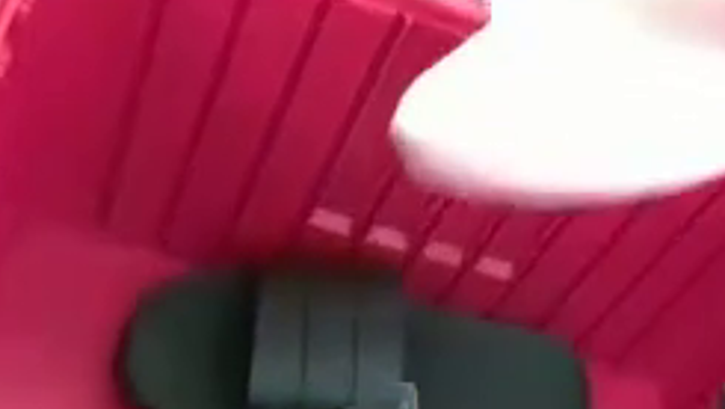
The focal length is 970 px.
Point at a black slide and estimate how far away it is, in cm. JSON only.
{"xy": [261, 351], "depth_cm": 45.8}
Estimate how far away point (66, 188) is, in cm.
47.3
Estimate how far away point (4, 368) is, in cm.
44.0
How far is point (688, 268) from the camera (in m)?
0.544
